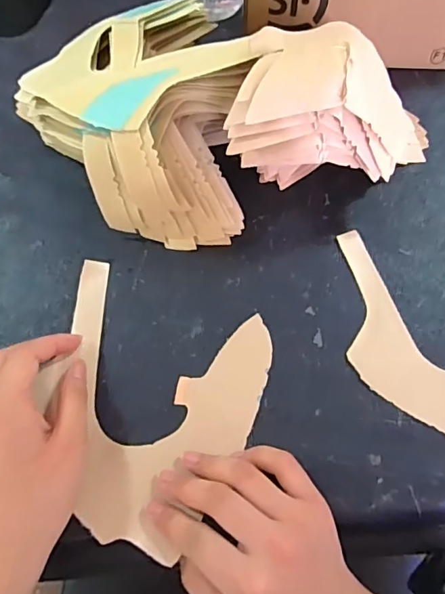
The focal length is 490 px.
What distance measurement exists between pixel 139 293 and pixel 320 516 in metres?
0.197

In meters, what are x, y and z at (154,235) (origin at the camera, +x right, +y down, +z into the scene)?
(-0.052, -0.049, 0.388)

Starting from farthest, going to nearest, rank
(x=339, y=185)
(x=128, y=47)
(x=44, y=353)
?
(x=339, y=185) → (x=128, y=47) → (x=44, y=353)

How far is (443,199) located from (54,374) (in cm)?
33.2

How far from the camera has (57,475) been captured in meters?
0.293

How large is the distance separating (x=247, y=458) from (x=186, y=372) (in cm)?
7.5

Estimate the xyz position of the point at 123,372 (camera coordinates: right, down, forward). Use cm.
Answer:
(-6.7, 5.1, 35.6)

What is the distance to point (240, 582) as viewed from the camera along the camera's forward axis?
0.870 ft

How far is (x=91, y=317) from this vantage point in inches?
14.53

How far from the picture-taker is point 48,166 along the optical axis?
0.429 metres

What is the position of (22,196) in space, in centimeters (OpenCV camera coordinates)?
(-16.4, -8.5, 42.2)

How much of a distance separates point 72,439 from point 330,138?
0.252 m

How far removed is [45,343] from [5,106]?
25.2 cm

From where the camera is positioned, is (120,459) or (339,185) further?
(339,185)

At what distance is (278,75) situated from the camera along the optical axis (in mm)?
298

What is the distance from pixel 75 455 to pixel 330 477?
15.7 cm

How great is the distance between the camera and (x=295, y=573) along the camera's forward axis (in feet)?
0.901

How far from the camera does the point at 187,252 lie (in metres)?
0.390

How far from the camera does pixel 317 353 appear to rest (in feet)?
1.160

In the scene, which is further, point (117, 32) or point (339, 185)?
point (339, 185)

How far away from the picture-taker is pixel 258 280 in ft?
1.234

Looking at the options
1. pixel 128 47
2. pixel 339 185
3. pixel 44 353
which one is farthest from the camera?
pixel 339 185

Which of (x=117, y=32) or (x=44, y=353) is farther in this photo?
(x=117, y=32)
